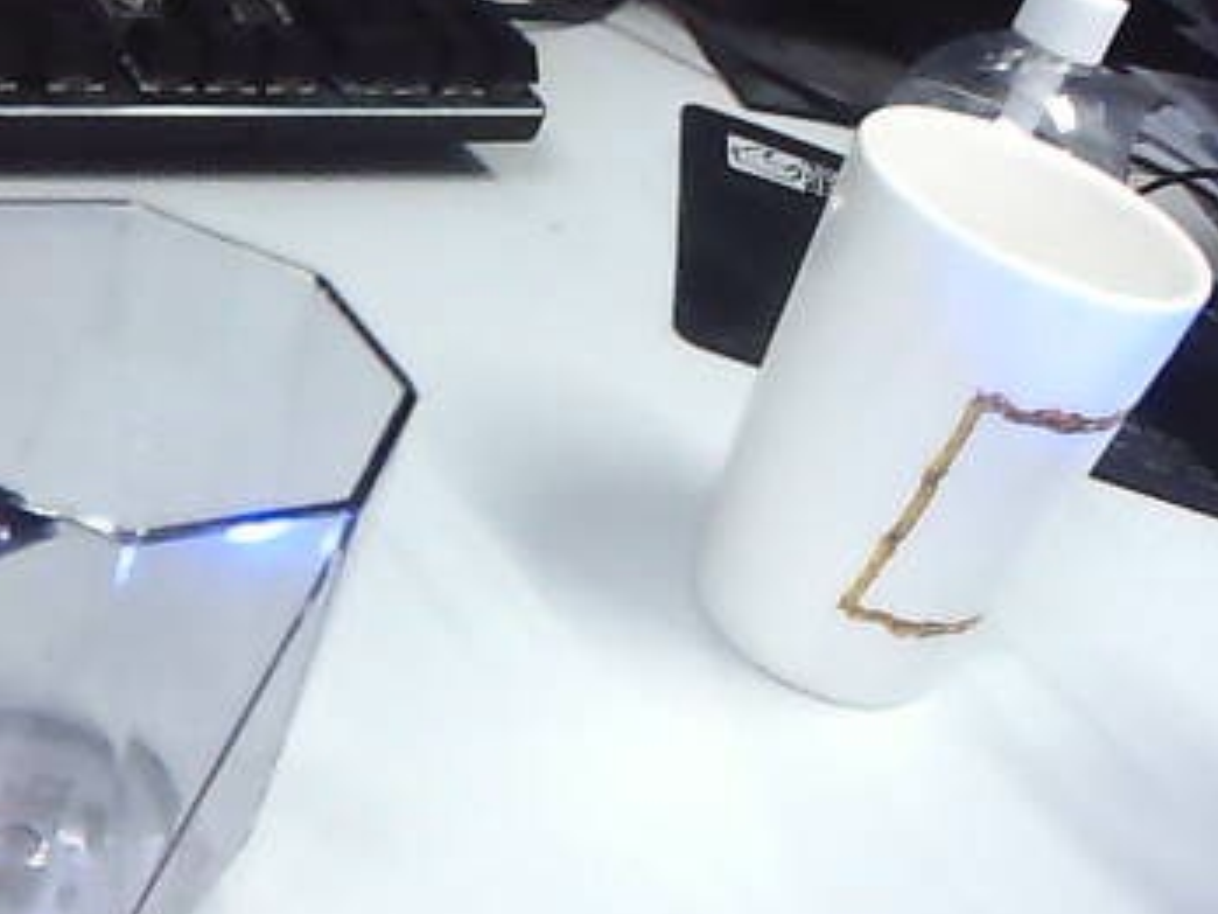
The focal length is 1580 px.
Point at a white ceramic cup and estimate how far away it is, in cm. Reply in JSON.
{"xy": [988, 302], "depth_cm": 31.1}
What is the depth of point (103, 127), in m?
0.438
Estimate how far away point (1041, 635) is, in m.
0.430
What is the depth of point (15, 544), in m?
0.185
